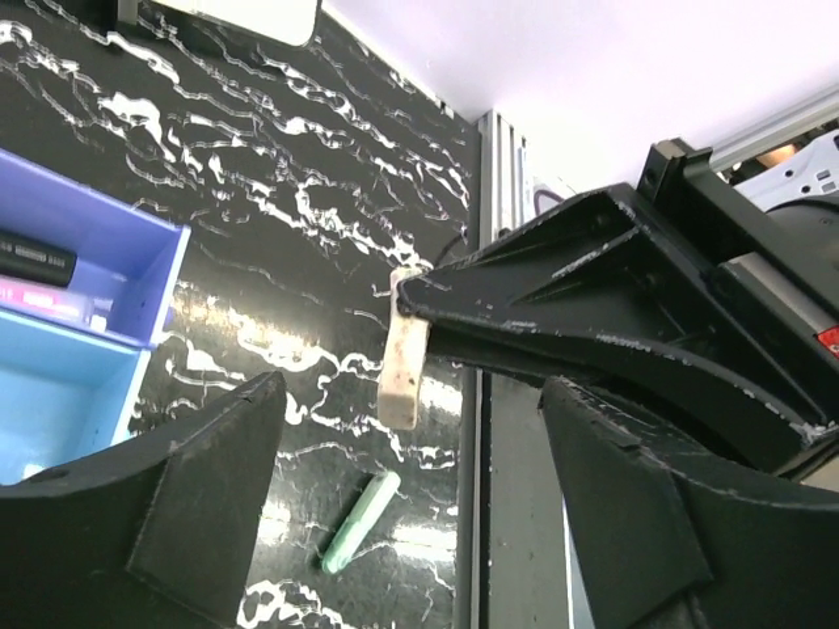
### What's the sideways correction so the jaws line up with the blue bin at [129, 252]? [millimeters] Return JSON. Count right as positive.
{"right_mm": -173}

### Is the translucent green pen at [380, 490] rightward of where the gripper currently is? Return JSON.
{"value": false}

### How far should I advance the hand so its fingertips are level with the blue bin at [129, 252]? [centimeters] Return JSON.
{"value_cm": 14.3}

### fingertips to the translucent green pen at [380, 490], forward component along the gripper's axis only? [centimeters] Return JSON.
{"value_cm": 6.8}

